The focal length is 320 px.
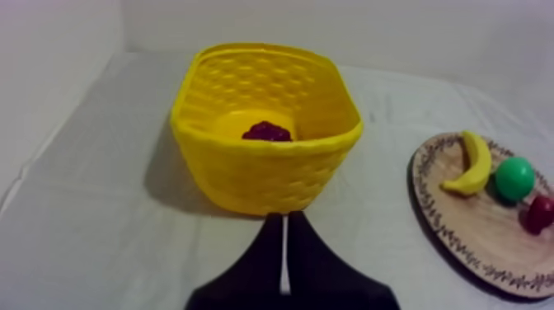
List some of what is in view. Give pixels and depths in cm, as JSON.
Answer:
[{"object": "banana", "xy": [470, 165], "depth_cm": 43.9}, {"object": "small red fruit", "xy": [541, 213], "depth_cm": 33.8}, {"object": "yellow basket", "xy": [246, 169], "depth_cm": 28.6}, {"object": "round wooden board", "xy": [482, 248], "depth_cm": 33.2}, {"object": "green pear", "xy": [515, 177], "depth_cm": 37.0}]

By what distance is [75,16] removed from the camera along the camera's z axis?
436mm

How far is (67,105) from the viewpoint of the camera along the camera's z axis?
0.46 metres

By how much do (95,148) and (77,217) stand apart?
12.6cm

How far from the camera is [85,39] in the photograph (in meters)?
0.49

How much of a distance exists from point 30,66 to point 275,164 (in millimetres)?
388

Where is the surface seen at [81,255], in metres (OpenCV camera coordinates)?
(-0.208, 0.104, 0.281)

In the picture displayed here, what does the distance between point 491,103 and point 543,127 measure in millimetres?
175

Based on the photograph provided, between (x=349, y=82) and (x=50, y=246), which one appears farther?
(x=349, y=82)

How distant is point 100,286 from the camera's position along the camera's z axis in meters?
0.26

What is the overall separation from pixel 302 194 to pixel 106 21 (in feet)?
1.80

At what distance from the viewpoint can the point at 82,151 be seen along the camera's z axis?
1.315 ft

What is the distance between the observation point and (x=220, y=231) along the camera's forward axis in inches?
13.06

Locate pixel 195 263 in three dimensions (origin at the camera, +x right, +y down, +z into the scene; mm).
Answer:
(-81, 105, 299)

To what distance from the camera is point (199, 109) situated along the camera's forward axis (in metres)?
0.41

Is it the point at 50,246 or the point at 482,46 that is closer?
the point at 50,246

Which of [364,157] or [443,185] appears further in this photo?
[364,157]

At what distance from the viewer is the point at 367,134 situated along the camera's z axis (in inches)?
19.50
